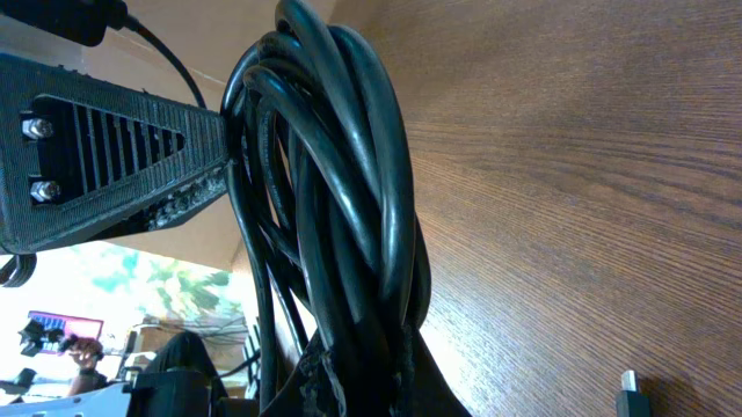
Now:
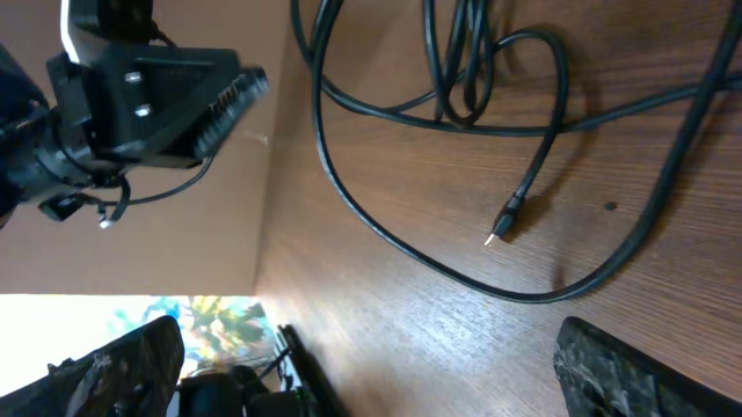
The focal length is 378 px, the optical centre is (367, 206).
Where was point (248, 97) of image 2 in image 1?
moved
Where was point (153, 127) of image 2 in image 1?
moved
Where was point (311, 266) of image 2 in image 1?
hidden
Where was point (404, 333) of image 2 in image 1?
hidden
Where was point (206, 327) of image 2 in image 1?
[162, 282]
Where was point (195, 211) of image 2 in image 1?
hidden
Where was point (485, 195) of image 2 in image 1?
[585, 264]
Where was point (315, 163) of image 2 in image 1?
hidden
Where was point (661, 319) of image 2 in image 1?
out of view
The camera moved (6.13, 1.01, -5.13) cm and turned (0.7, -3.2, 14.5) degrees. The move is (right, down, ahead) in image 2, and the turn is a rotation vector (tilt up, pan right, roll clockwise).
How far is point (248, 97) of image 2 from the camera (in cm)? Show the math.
Match in image 1: it moved, so can't triangulate
Depth ≈ 25.3 cm
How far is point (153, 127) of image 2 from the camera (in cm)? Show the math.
Match in image 1: it moved, so can't triangulate
Depth ≈ 22.6 cm
